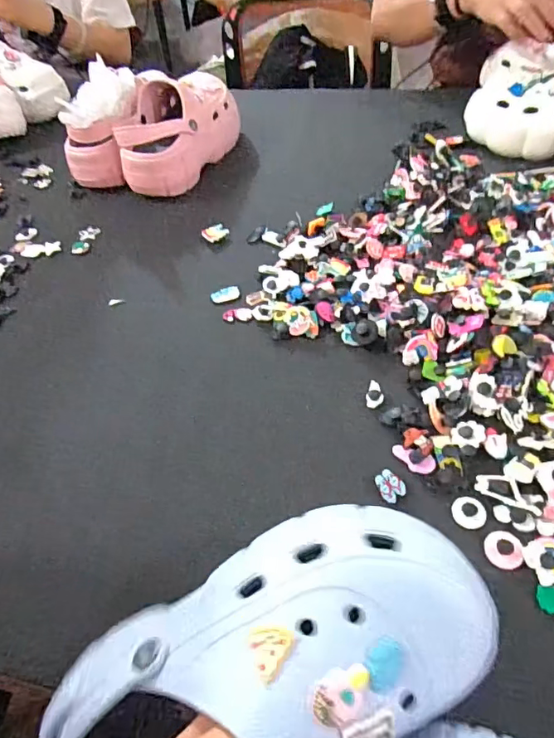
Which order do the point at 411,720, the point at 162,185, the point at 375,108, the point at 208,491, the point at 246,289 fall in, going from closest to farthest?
the point at 411,720 < the point at 208,491 < the point at 246,289 < the point at 162,185 < the point at 375,108

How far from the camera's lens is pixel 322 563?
265 mm

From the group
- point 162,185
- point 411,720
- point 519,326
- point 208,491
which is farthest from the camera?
point 162,185

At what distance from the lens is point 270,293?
22.69 inches

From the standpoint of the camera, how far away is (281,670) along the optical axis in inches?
9.28

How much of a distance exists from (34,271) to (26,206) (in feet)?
0.528

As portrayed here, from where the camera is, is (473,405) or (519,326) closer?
(473,405)

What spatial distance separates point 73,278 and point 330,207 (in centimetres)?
33.1

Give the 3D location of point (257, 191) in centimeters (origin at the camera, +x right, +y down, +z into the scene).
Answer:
(-2.7, -24.5, 71.4)

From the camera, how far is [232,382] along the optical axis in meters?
0.512

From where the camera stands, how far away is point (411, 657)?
0.245 m

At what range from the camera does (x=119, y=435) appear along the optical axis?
18.90 inches

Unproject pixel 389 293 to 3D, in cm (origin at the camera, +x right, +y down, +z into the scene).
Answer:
(11.7, -7.8, 54.2)

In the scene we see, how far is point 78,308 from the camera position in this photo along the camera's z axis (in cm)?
58.4

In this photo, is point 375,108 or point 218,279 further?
point 375,108

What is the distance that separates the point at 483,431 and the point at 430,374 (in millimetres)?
77

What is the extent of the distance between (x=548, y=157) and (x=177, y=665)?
2.453 feet

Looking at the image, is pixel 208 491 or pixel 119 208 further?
pixel 119 208

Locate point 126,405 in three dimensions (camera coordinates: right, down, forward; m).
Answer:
(-0.144, 0.035, 0.497)

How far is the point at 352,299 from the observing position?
55.2 cm

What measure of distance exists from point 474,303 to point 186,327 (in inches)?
11.70

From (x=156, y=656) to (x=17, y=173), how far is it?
2.545ft

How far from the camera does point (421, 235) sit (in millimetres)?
600
